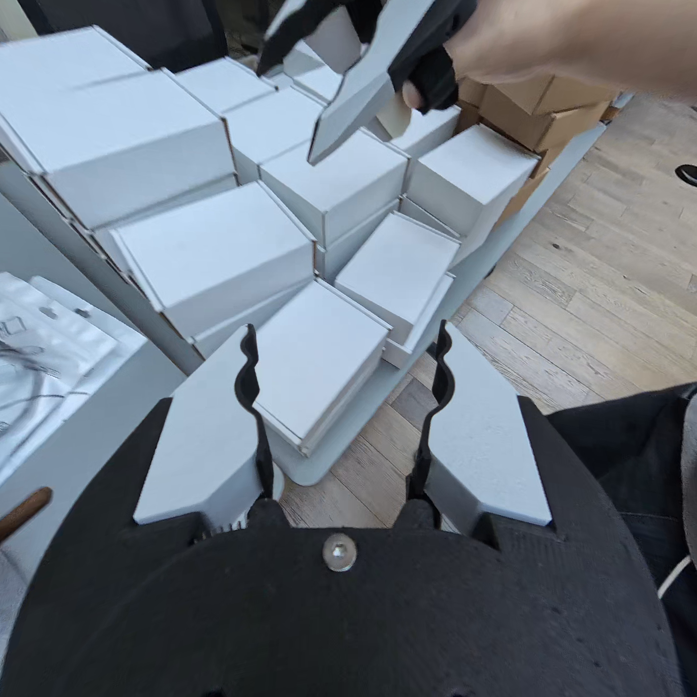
How far away from the viewer does the spot at pixel 594,70 sit, in cm? Reply in plain English.

The depth at the spot at pixel 594,70 is 20.2 cm.

Measure how far the spot at pixel 311,465 and the spot at pixel 680,312 are from each other. Give it in cm. Reply in plain English.

The spot at pixel 680,312 lies at a distance from the spot at pixel 311,465 of about 216.3 cm.

What's the depth to the spot at pixel 680,312, in cm? Reply in plain English.

The distance between the lens and the spot at pixel 680,312 is 153.1 cm.

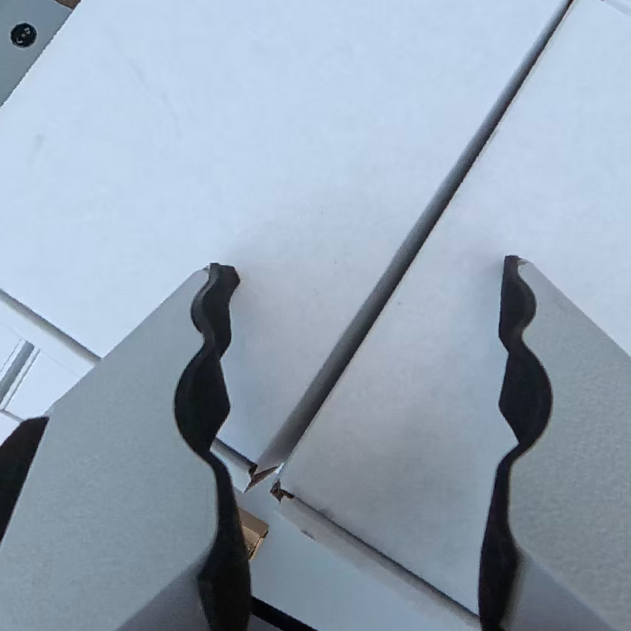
How far away from the viewer does the spot at pixel 1,210 sit, in cm? Reply in plain English.

The depth at the spot at pixel 1,210 is 16.5 cm.

Measure how far the spot at pixel 368,107 and the spot at pixel 341,237 are from each other. Give it in cm. Reply in plain English.

The spot at pixel 341,237 lies at a distance from the spot at pixel 368,107 of about 3.5 cm.

What's the depth to the spot at pixel 368,107, in cm? Reply in plain English.

The distance between the lens and the spot at pixel 368,107 is 16.0 cm.

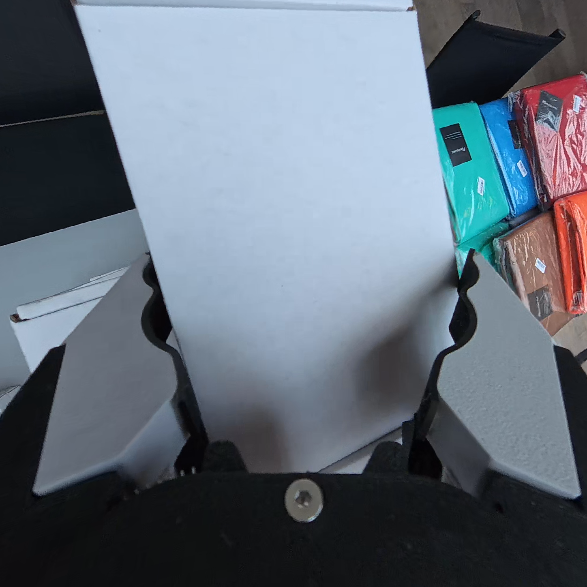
How far away from the viewer does the spot at pixel 226,264 sit, in cm? Reply in plain English.

The depth at the spot at pixel 226,264 is 9.5 cm.

Measure how far the spot at pixel 529,169 and the spot at pixel 138,194 are from each other. Give it in cm. Reply in plain English.

The spot at pixel 138,194 lies at a distance from the spot at pixel 529,169 of about 122.0 cm.

What's the depth to the spot at pixel 332,126, in cm? Reply in plain English.

The distance between the lens and the spot at pixel 332,126 is 9.8 cm.

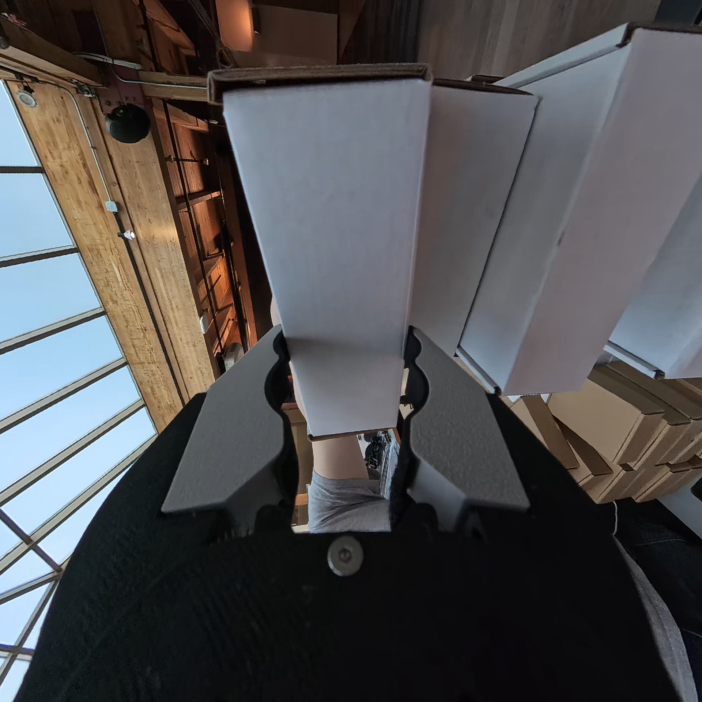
How far away from the viewer does the spot at pixel 33,353 sit, in cm? Reply in plain English.

The depth at the spot at pixel 33,353 is 349.4 cm.

Measure how far the spot at pixel 460,497 and the spot at pixel 33,353 are from each other. Give it in cm. Reply in plain English.

The spot at pixel 33,353 lies at a distance from the spot at pixel 460,497 of about 511.7 cm.

What's the depth to the spot at pixel 10,625, in cm? Reply in plain English.

The distance between the lens and the spot at pixel 10,625 is 375.8 cm.

